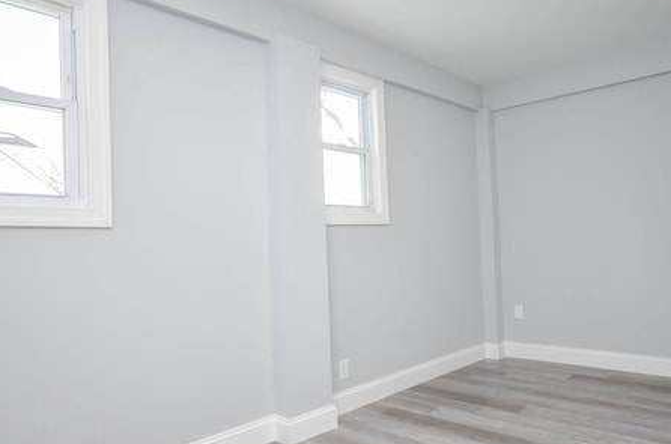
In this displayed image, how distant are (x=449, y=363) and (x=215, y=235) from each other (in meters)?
2.49

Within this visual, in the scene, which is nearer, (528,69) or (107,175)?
(107,175)

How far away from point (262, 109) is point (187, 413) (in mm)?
1729

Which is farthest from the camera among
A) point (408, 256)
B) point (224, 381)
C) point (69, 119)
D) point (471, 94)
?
point (471, 94)

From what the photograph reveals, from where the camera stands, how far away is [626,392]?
346 centimetres

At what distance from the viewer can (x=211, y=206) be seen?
2750 millimetres

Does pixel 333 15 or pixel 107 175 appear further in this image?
pixel 333 15

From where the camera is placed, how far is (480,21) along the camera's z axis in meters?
3.39

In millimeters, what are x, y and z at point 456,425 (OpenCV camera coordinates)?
(740, 1237, 3033)

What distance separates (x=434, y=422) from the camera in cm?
310

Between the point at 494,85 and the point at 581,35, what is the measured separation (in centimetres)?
119

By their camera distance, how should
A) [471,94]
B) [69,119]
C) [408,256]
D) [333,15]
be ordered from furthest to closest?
[471,94] > [408,256] > [333,15] > [69,119]

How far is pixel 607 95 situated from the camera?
4116mm

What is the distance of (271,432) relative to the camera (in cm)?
292

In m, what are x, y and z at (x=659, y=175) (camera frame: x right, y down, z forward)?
(2.54, -0.36, 3.83)

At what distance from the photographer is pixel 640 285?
12.9 feet

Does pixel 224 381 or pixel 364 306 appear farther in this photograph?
pixel 364 306

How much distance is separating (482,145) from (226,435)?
3.46 metres

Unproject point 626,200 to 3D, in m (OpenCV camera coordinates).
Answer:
(2.38, -0.17, 4.00)

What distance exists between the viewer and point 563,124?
14.4 feet

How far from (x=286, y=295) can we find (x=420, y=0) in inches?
77.5

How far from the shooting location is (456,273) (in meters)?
4.48

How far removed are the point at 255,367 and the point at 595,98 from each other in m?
3.51
